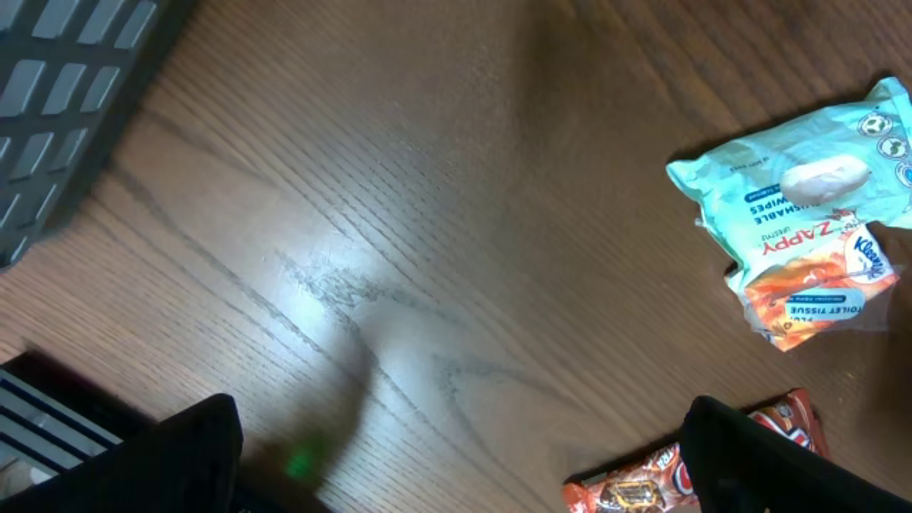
the wipes pack at [790, 187] left-right relation to gripper: Right
the teal pack at [767, 230] approach depth from fingertips: 0.155 m
left/right shift for the teal pack at [767, 230]: Right by 0.163 m
